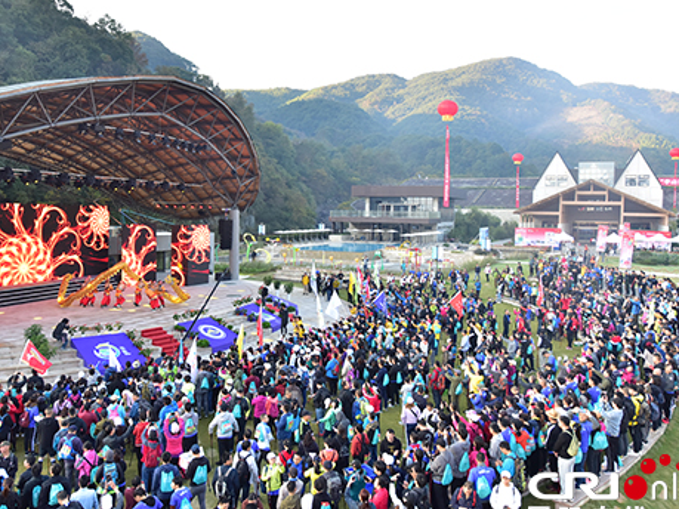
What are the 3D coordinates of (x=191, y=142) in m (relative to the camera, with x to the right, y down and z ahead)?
(-7.34, -5.52, 24.23)

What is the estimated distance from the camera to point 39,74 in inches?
1969

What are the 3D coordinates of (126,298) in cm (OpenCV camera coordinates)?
(-1043, 213, 2376)

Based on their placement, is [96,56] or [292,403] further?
[96,56]

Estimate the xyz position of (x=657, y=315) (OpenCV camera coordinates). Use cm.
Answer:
(1083, 210, 1776)

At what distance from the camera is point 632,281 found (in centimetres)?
2781

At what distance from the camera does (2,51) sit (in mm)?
49754

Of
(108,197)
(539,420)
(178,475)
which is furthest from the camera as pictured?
(108,197)

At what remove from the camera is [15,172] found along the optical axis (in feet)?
73.1

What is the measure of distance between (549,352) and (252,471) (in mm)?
9287

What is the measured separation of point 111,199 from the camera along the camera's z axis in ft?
127

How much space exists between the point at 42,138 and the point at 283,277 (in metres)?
17.8

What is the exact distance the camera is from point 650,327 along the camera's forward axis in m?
16.6

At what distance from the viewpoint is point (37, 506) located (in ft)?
19.1

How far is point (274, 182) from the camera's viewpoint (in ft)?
242

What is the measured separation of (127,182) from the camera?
2615 centimetres

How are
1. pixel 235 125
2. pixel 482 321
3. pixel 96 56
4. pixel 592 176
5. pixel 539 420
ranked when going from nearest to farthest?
pixel 539 420, pixel 482 321, pixel 235 125, pixel 96 56, pixel 592 176

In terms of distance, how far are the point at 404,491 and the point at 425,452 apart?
1175 mm

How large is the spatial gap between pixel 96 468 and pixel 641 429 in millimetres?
9886

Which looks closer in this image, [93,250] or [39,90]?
[39,90]

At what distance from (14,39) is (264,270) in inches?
1591

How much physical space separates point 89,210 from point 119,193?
651 centimetres

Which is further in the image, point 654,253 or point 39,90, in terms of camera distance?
point 654,253
